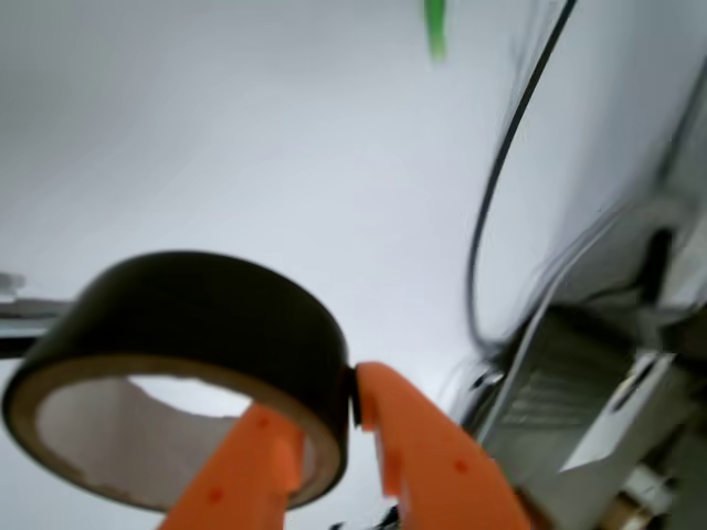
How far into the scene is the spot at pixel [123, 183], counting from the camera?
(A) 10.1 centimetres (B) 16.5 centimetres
(B)

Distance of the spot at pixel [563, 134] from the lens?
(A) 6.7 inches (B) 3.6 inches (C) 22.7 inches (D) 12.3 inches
(D)

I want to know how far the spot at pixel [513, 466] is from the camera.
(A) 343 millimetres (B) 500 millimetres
(B)

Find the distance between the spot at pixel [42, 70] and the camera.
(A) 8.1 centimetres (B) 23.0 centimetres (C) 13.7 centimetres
(C)

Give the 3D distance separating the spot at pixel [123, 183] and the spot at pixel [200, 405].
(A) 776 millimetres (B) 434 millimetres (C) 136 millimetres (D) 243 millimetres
(C)

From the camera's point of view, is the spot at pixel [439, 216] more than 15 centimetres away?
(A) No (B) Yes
(B)

